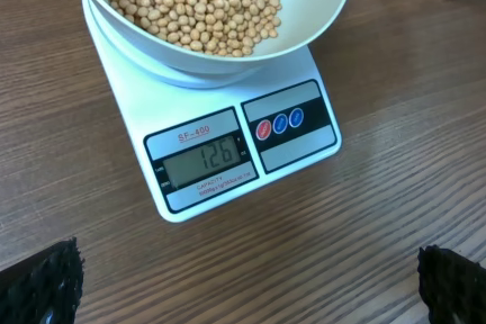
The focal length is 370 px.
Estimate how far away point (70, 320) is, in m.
0.090
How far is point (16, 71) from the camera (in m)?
0.244
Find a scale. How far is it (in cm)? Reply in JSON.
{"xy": [230, 129], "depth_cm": 26.3}
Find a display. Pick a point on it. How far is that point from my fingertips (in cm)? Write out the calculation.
Where the fingertips would meet: at (256, 263), depth ~ 9.5 cm
Display: at (203, 161), depth ~ 25.4 cm
Ahead = object depth - fingertip depth = 25.4 - 9.5 = 15.9 cm
Right of the fingertips ~ -3.9 cm
Down from the fingertips ~ -1.5 cm
Total distance = sqrt(ahead**2 + right**2 + down**2) = sqrt(15.9**2 + (-3.9)**2 + (-1.5)**2) = 16.4 cm
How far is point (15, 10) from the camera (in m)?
0.251
